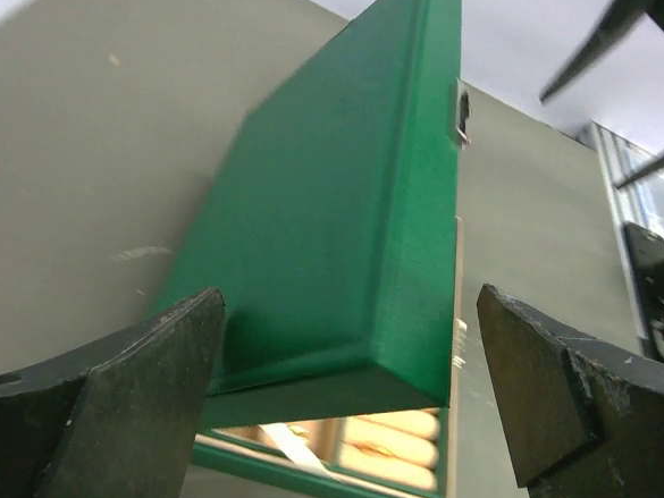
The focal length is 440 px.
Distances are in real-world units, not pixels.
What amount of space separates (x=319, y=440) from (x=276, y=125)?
0.181 m

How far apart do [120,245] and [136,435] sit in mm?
258

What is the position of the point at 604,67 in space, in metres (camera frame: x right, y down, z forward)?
(0.407, -0.271, 0.639)

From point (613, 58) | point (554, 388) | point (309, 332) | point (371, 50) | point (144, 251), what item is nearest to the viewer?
point (554, 388)

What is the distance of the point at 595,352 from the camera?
0.286 feet

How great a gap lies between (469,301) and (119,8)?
1.479ft

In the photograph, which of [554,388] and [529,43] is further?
[529,43]

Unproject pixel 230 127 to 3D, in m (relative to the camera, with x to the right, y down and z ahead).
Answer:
(-0.095, -0.114, 0.417)

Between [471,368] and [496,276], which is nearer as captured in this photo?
[471,368]

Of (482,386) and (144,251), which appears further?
(482,386)

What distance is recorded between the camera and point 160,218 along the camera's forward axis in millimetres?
344

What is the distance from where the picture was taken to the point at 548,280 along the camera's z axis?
477 mm

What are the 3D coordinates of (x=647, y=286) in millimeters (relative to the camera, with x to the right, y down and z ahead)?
(378, 45, 515)

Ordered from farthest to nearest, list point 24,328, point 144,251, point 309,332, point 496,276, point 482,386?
point 496,276, point 482,386, point 144,251, point 24,328, point 309,332

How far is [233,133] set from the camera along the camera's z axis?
415 millimetres

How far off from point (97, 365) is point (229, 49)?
0.461m

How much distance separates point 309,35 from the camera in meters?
0.541

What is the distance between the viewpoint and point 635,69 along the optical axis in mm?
631

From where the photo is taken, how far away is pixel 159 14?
18.14 inches

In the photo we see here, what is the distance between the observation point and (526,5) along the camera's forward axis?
59.7 centimetres

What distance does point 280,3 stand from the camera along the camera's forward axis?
55.4 centimetres

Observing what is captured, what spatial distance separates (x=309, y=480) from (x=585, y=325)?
0.364m

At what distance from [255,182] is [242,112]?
0.757ft
